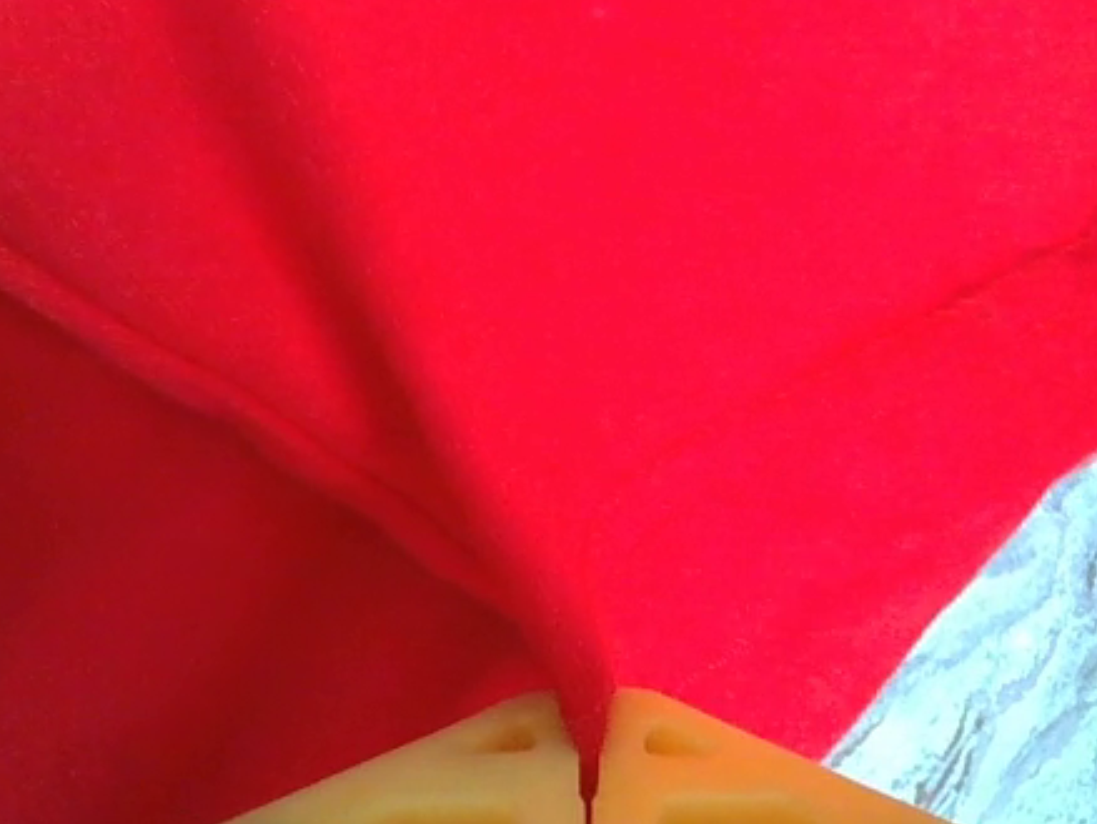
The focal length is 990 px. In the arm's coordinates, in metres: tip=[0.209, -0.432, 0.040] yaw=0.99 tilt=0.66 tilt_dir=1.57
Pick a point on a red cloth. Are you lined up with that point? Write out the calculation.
Red cloth: at (391, 254)
Going straight down, the gripper lands at: (494, 681)
Error right in the picture ≈ -0.009 m
Error up in the picture ≈ 0.047 m
Picture right, in the arm's axes = (cos(yaw), sin(yaw)) = (cos(0.99), sin(0.99)) = (0.549, 0.836)
Picture up, in the arm's axes = (-sin(yaw), cos(yaw)) = (-0.836, 0.549)
Move = error right * picture right + error up * picture up = -0.009 * (0.549, 0.836) + 0.047 * (-0.836, 0.549) = (-0.044, 0.018) m
Goal = tip + move = (0.209, -0.432) + (-0.044, 0.018) = (0.165, -0.414) m
Length of the move = sqrt((-0.044)^2 + 0.018^2) = 0.048 m
Lined up (within 0.02 m)? 0.048 >= 0.02, so no
